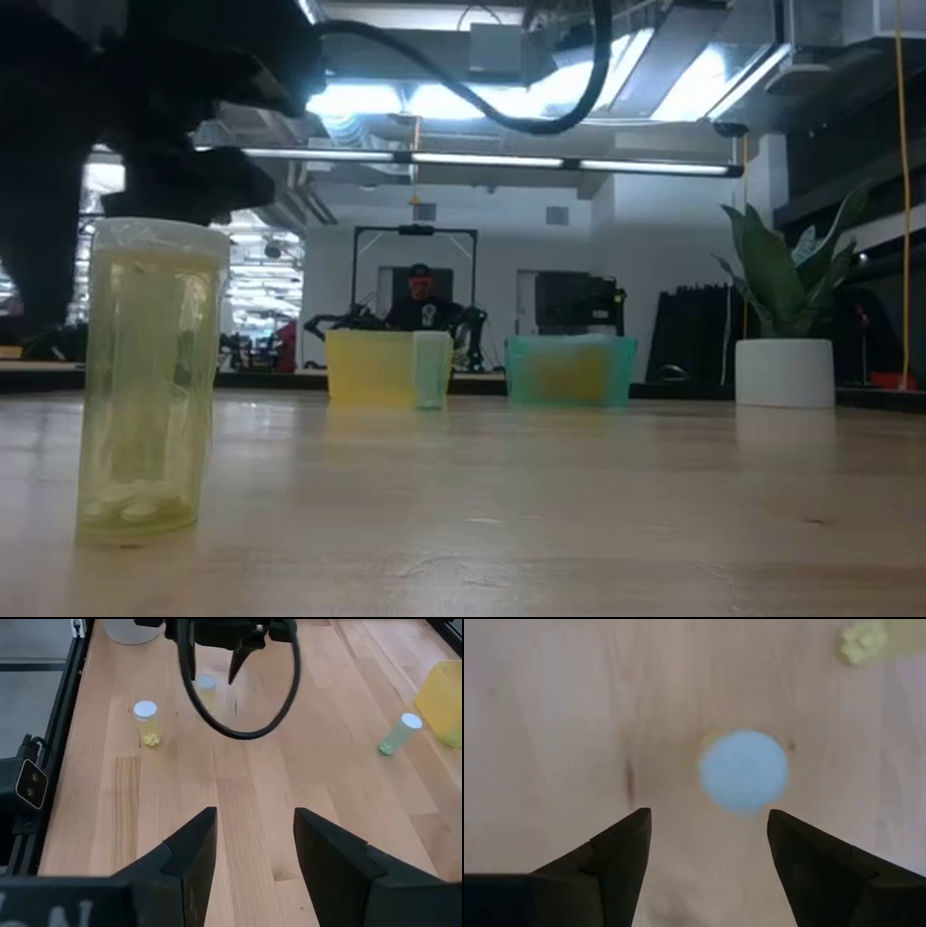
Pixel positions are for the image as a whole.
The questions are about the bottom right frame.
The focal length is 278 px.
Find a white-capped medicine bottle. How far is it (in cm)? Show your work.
Pixel: (742, 773)
Opposite edges: (742, 730), (742, 811)
Apparent span = 811 − 730 = 81 px
True span ≈ 2.6 cm
Distance from the camera = focal length × true span / apparent span = 278 × 2.6 / 81 = 8.9 cm
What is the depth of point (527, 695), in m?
0.14
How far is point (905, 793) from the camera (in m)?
0.15
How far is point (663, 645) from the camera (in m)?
0.13
